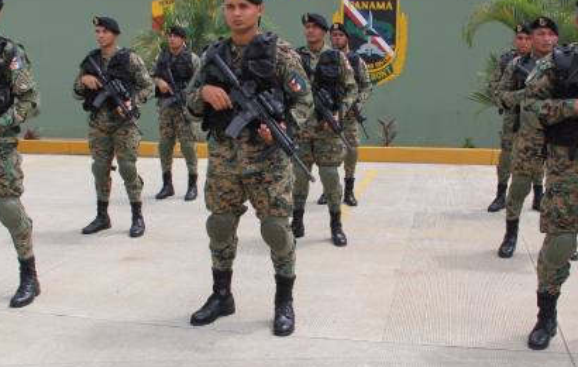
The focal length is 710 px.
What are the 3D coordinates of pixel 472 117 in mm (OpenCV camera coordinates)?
(3532, -1259, 13527)

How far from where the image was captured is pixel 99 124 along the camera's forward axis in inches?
256

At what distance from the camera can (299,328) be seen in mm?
4111

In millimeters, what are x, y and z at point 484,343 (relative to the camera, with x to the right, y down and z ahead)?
(1065, 873, 3861)

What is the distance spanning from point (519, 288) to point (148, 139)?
11144mm

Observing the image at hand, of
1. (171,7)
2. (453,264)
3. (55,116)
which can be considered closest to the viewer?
(453,264)

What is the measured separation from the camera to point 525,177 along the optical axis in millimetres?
5709

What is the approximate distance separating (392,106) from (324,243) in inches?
313

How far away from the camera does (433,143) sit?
13.7 metres

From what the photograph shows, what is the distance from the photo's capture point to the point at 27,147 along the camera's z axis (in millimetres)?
13293

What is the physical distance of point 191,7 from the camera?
12199 millimetres

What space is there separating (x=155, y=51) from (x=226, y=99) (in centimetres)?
881

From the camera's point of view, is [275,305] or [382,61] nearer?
[275,305]

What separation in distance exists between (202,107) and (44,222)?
3.76m

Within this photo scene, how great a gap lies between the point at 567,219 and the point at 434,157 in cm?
839

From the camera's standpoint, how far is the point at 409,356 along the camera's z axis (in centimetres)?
368

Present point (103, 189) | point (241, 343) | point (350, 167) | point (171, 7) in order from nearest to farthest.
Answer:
point (241, 343) < point (103, 189) < point (350, 167) < point (171, 7)

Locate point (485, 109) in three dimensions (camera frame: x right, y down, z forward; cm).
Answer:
(376, -141, 1344)

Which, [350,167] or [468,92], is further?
[468,92]

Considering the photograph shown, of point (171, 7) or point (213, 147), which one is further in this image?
point (171, 7)

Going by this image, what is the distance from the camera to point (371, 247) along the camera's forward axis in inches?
239

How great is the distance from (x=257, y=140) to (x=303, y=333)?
43.8 inches

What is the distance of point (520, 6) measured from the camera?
10.5m
